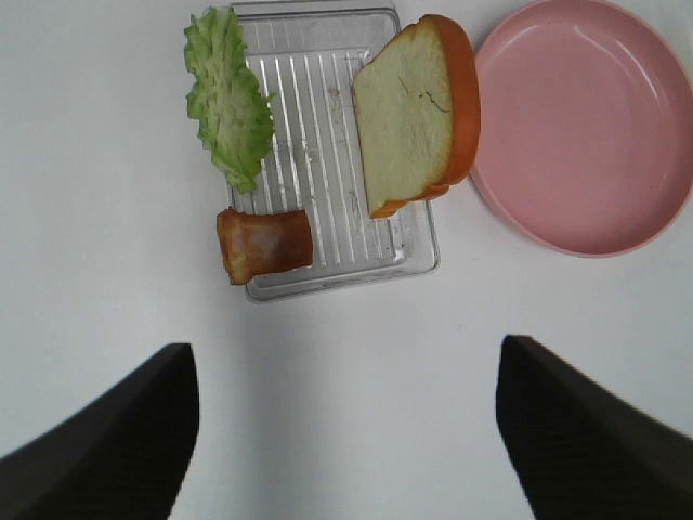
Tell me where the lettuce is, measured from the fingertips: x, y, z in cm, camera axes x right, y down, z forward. (-7.7, -12.1, 22.3)
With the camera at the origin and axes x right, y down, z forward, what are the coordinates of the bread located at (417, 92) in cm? (4.3, -8.4, 31.3)
